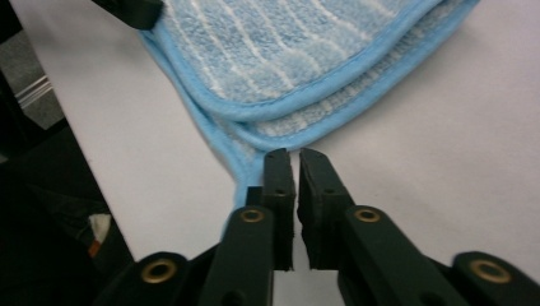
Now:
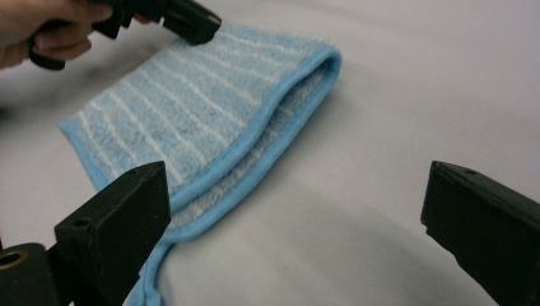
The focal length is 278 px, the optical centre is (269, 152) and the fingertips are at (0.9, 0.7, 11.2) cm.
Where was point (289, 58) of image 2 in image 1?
out of view
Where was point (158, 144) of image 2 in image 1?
[257, 47]
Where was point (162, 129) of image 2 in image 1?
[262, 30]
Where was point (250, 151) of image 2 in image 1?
[368, 70]
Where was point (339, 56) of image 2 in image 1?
out of view
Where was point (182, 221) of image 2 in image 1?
[283, 131]
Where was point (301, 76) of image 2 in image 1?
out of view
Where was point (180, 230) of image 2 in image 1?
[279, 140]
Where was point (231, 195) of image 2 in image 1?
[339, 114]
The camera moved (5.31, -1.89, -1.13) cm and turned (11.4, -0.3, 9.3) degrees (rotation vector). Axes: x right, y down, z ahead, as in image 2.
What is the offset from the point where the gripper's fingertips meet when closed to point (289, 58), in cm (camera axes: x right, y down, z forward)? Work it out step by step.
Same point in image 1: out of view, so can't triangulate
Depth ~ 15.5 cm
Right of the camera = (x - centre x) * depth / focal length = (289 - 269) * 15.5 / 278 = 1.1 cm
Down from the camera = (y - centre y) * depth / focal length = (58 - 152) * 15.5 / 278 = -5.2 cm
From the fingertips = (right, down, depth) - fingertips = (1.1, -5.2, 15.5) - (0.9, 0.7, 11.2) = (0.2, -5.9, 4.3) cm
Between the fingers? no
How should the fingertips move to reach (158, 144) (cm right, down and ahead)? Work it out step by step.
Same point in image 1: (257, 47)
Lens distortion: small
Without the rotation = (257, 47) rotated by (-11.4, 0.3, -9.3) degrees = (247, 109)
Disparity in x = 247 - 158 = 89 px
Pixels from centre = 247 - 269 = -22 px
Depth = (focal length * move right - pixels from centre * move ahead) / disparity = (278 * 5.31 - (-22) * (-1.13)) / 89 = (1476.18 - 24.86) / 89 = 1451.32 / 89 = 16.3 cm
Right of the camera = (x - centre x) * depth / focal length = (158 - 269) * 16.3 / 278 = -6.5 cm
Down from the camera = (y - centre y) * depth / focal length = (144 - 152) * 16.3 / 278 = -0.5 cm
From the fingertips = (right, down, depth) - fingertips = (-6.5, -0.5, 16.3) - (0.9, 0.7, 11.2) = (-7.4, -1.2, 5.1) cm
Between the fingers? no
